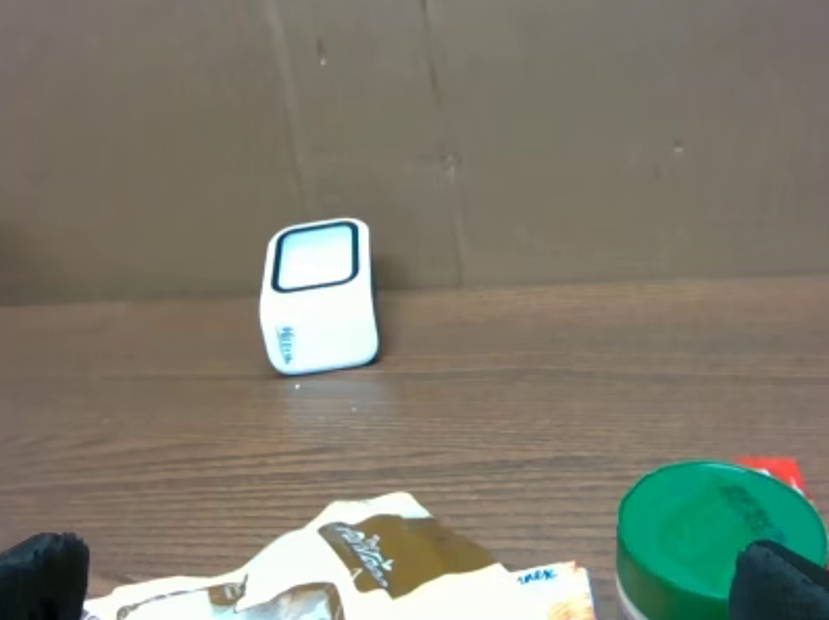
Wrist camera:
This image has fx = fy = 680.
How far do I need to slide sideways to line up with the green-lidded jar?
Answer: 9.7 cm to the right or so.
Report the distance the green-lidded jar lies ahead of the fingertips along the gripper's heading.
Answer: I'd say 11.1 cm.
